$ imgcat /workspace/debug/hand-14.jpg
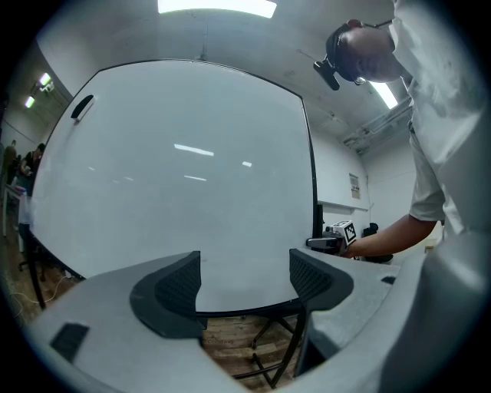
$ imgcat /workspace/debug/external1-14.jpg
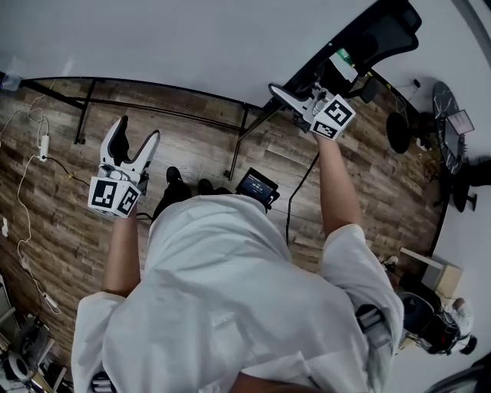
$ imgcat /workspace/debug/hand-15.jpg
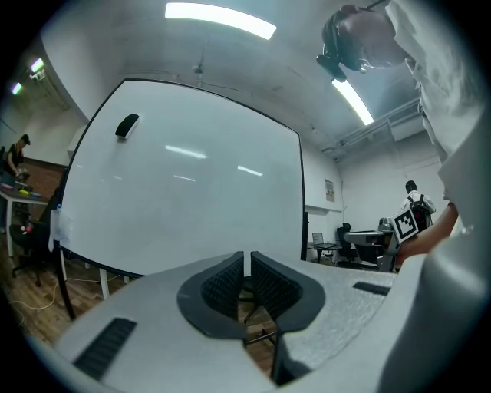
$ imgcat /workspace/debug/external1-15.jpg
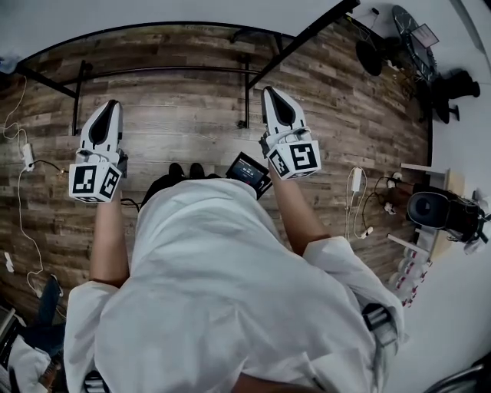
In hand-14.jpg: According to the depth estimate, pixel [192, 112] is 0.184 meters from the camera.
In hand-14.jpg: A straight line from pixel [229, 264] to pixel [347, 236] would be 0.363 meters long.
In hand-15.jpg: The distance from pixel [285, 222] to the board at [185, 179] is 0.527 meters.
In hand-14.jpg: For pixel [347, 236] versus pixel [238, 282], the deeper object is pixel [347, 236].
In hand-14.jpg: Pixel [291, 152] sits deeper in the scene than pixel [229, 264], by 0.156 meters.
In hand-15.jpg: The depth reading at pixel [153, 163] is 0.393 meters.
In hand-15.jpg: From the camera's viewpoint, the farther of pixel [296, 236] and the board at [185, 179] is pixel [296, 236].
